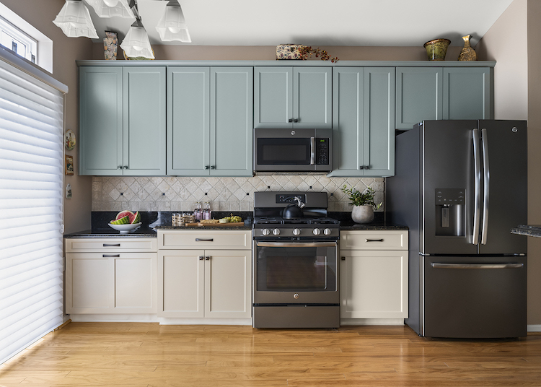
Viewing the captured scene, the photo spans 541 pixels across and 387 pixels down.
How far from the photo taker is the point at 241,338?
2732 mm

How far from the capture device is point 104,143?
3193 millimetres

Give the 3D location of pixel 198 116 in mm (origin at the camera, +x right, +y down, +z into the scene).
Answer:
(-675, -722, 3182)

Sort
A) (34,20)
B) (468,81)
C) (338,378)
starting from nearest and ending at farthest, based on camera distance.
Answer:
(338,378) < (34,20) < (468,81)

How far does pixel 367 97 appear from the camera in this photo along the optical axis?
3.18 meters

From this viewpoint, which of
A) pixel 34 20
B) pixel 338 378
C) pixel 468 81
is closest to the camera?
pixel 338 378

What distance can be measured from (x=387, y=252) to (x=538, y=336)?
1.37m

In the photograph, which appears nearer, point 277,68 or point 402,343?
point 402,343

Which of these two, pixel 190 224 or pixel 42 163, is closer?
pixel 42 163

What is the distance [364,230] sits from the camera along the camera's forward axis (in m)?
2.96

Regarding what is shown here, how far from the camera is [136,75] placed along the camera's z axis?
3.17 meters

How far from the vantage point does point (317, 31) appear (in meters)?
3.26

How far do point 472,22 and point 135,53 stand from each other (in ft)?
9.87

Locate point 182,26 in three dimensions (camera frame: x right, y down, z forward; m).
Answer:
(-0.45, -0.86, 1.74)

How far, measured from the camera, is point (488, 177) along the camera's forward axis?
2580 millimetres

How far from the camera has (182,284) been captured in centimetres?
293

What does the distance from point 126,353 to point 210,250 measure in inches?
38.3

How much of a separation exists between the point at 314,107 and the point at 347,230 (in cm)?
118

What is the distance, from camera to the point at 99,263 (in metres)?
2.97

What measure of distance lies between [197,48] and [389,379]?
3.35 meters

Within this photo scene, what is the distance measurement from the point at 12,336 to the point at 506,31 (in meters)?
4.59

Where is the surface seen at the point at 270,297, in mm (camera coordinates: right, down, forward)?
(-3, 879, 2873)

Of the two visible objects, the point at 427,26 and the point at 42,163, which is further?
the point at 427,26
